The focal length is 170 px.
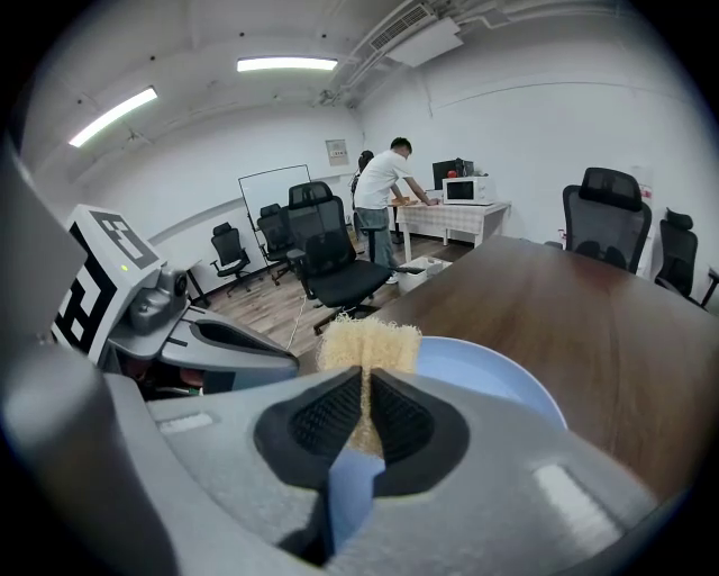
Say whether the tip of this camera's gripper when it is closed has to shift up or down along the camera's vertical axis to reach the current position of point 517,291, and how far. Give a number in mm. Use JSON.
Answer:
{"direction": "up", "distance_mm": 35}

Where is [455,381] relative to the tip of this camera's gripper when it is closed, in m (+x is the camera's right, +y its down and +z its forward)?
(0.113, 0.061, 0.060)

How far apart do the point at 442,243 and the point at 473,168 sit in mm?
1331

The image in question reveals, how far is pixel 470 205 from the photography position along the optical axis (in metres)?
1.369

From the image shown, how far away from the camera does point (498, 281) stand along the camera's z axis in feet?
1.018

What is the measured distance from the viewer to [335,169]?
3.217 meters

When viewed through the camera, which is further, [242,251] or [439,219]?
[242,251]

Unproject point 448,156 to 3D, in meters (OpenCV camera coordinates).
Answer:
(1.302, -1.913, 2.094)

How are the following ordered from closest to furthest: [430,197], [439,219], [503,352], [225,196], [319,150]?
1. [503,352]
2. [439,219]
3. [430,197]
4. [225,196]
5. [319,150]

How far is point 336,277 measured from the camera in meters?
1.239

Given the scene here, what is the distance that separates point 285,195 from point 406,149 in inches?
86.15

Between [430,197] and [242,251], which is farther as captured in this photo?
[242,251]

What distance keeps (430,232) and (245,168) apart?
3623 mm

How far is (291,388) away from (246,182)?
10.903ft

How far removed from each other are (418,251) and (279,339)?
232.6 cm

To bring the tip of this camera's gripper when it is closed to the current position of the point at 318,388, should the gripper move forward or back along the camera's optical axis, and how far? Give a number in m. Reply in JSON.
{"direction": "back", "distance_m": 0.037}

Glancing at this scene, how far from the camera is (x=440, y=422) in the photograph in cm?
5.5

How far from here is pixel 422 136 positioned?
224.6cm

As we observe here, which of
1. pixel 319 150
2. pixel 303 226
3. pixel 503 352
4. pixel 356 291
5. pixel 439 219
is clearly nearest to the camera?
pixel 503 352

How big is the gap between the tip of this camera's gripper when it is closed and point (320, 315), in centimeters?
166.1

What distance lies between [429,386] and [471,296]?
28.4cm

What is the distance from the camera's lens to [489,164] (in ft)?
5.524

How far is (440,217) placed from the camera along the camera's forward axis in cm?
155.8

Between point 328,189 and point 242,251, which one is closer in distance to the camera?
point 328,189

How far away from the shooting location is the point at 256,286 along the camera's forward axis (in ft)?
8.602

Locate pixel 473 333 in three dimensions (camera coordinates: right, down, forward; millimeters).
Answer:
(163, 75, 222)

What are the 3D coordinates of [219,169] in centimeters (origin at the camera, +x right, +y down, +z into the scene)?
(-250.1, -197.6, 212.0)
